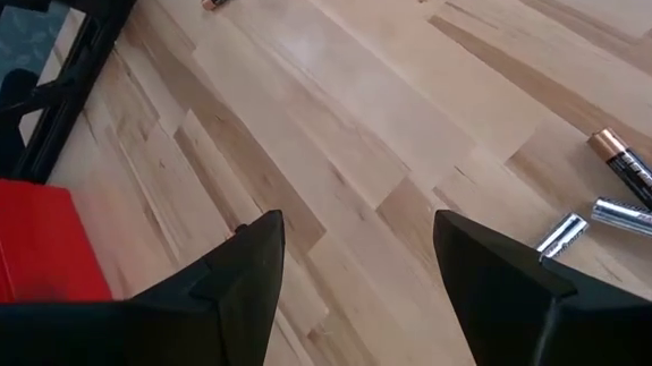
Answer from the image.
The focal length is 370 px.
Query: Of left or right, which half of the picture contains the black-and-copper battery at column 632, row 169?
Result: Right.
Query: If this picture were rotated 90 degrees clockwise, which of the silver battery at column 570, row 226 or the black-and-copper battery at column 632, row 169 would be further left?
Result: The silver battery.
